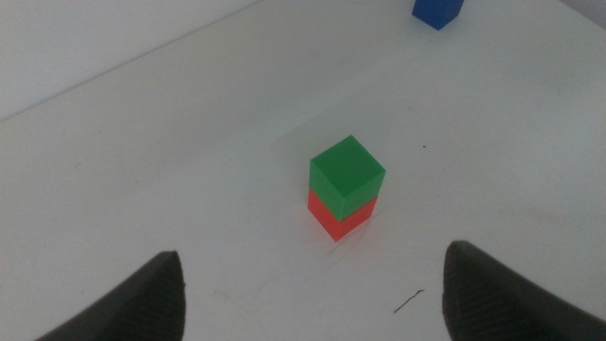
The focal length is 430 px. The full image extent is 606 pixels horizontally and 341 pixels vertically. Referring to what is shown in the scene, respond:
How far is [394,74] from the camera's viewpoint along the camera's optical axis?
2.062 ft

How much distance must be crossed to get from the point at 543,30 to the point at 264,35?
16.72 inches

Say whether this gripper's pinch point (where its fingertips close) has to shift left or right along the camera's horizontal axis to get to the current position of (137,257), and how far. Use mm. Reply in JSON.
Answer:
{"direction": "left", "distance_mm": 179}

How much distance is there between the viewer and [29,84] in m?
0.53

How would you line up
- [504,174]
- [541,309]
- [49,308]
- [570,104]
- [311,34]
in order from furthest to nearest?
[311,34]
[570,104]
[504,174]
[49,308]
[541,309]

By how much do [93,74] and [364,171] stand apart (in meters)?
0.40

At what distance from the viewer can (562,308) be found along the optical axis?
0.265ft

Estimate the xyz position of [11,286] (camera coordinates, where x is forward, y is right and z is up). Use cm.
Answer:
(43.8, -29.6, -11.8)

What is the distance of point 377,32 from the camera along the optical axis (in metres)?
0.68

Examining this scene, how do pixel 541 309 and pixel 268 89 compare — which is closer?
pixel 541 309

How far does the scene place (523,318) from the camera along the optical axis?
0.08 m

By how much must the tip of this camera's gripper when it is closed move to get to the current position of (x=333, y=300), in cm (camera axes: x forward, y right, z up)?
(30.9, 2.7, -9.9)

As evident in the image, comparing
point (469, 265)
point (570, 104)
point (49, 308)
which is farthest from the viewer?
point (570, 104)

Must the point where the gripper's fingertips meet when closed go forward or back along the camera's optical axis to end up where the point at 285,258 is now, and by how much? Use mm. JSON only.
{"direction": "forward", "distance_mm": 334}

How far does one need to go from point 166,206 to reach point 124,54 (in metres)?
0.23

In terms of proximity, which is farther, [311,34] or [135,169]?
[311,34]

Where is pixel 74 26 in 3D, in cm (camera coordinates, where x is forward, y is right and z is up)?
(51.1, -27.1, 17.0)

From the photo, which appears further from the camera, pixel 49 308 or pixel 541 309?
pixel 49 308

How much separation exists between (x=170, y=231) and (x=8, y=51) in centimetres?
27.5

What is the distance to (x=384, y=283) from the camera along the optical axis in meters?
0.44

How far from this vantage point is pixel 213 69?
0.62 meters

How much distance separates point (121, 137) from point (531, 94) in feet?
1.78

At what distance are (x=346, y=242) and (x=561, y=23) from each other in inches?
19.73

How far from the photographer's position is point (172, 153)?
53.6 centimetres

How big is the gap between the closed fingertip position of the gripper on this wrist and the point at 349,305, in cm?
32.6

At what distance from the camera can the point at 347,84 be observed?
2.035 ft

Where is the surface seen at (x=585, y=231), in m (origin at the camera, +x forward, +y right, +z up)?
(0.466, 0.306, -0.066)
